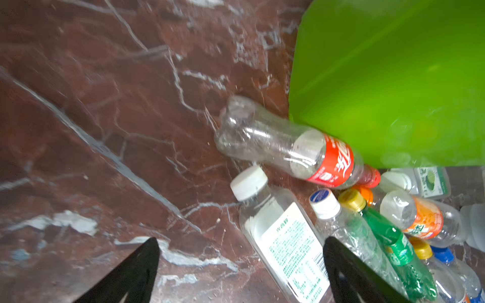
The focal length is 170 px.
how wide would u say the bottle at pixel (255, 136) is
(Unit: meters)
0.057 meters
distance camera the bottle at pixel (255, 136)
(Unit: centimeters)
17.1 centimeters
